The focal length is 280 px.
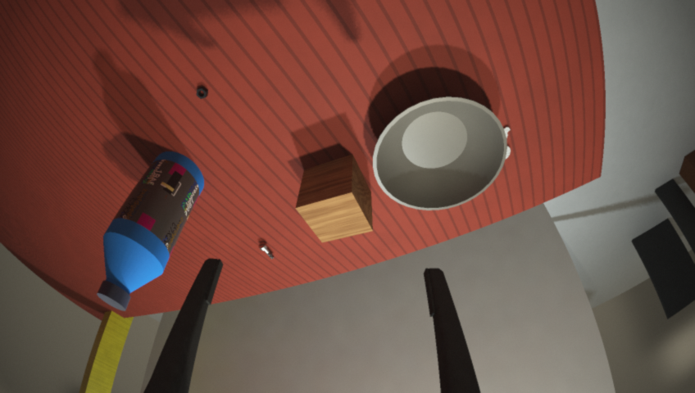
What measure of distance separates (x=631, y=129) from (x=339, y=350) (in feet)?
6.004

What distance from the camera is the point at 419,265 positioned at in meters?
0.756

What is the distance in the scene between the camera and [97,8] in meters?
0.146

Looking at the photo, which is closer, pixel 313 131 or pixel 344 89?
pixel 344 89

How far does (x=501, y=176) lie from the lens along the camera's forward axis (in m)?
0.277

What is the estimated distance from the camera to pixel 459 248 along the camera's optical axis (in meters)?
0.719

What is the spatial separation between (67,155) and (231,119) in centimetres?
29.9

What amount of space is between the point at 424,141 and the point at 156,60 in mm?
258

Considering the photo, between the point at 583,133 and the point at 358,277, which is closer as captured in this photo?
the point at 583,133

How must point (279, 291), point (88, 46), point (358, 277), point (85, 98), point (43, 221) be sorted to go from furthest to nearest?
point (279, 291)
point (358, 277)
point (43, 221)
point (85, 98)
point (88, 46)

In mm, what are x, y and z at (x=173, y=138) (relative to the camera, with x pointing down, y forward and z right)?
(-61, 254, -183)

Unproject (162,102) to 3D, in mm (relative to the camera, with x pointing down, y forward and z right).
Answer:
(-91, 224, -180)

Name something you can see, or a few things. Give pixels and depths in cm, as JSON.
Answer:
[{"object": "bottle", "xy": [148, 226], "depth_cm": 20.4}, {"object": "nut", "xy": [201, 94], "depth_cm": 22.0}, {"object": "block", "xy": [335, 200], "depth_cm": 23.5}, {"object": "bowl", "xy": [439, 153], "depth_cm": 25.7}, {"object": "bolt", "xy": [265, 247], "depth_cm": 36.4}]

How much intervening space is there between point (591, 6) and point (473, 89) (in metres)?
0.147

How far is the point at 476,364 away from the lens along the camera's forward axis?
497mm

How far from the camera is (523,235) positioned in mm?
629

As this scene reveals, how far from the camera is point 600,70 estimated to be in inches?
6.95

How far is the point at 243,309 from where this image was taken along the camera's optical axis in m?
1.030
